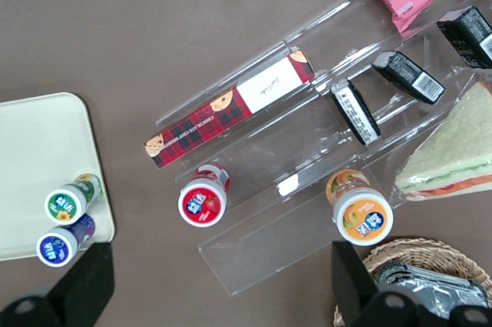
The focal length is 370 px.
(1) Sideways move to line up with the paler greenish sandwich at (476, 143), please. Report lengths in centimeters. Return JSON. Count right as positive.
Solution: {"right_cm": 22.9}
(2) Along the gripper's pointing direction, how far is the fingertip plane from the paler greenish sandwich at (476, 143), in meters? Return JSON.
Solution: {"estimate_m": 0.208}
